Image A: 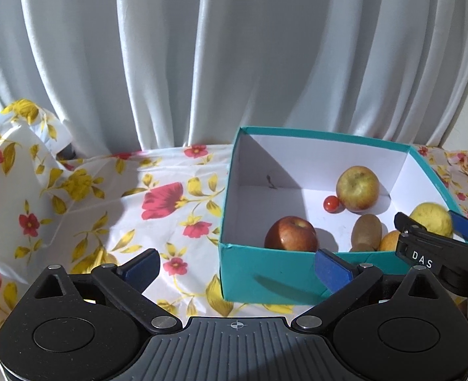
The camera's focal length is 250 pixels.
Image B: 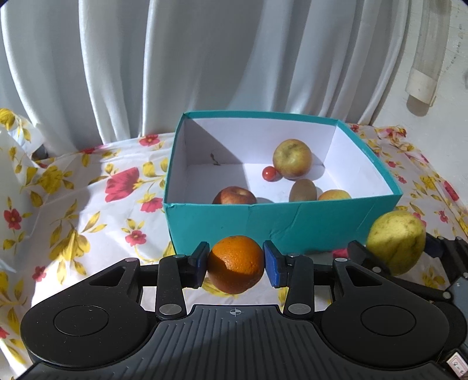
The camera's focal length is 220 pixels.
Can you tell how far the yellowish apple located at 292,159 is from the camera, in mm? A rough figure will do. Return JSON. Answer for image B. {"estimate_mm": 353}
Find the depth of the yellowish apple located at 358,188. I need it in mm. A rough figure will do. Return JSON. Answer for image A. {"estimate_mm": 326}
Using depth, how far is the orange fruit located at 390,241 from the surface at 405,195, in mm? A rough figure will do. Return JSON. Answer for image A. {"estimate_mm": 133}
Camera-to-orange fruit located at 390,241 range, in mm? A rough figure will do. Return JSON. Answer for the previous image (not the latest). {"estimate_mm": 258}
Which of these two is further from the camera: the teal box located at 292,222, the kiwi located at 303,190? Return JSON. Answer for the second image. {"estimate": "kiwi"}
